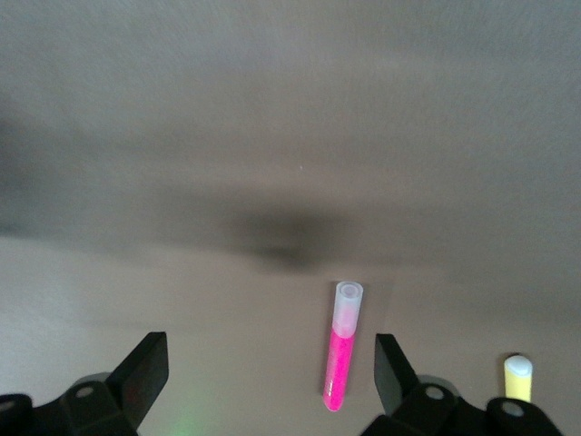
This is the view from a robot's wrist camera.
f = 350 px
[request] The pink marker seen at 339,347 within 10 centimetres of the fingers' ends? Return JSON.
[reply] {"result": true}
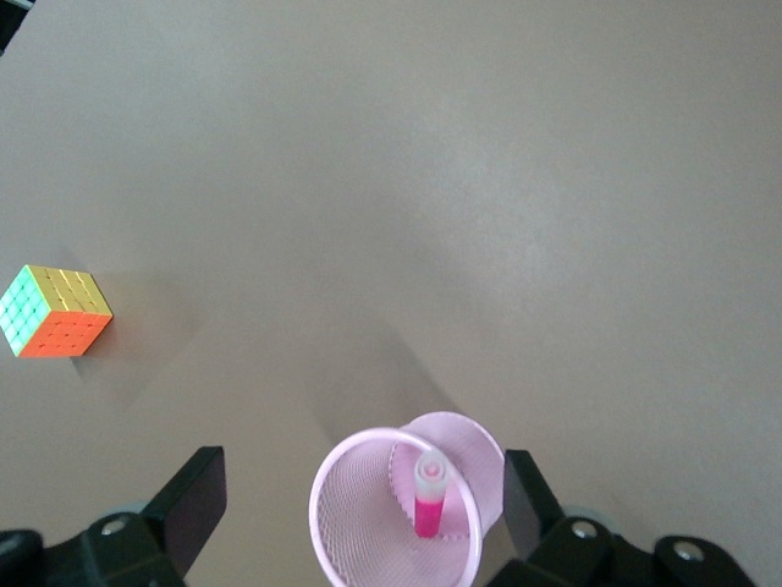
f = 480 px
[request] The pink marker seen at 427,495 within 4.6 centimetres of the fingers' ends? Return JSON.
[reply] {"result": false}
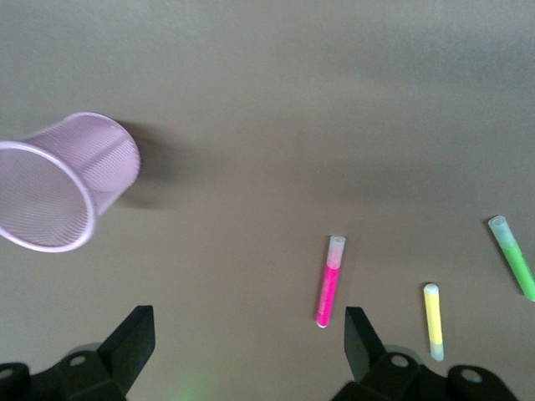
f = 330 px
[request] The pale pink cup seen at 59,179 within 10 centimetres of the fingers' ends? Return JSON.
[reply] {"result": false}
